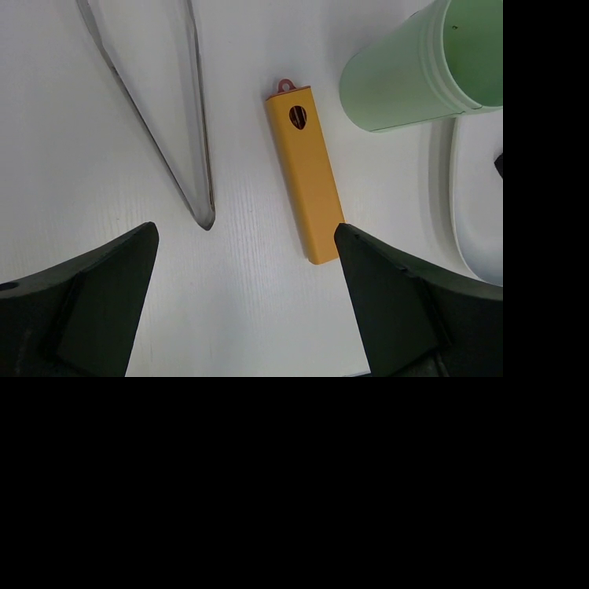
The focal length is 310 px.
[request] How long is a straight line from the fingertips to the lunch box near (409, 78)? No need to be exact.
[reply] 215 millimetres.
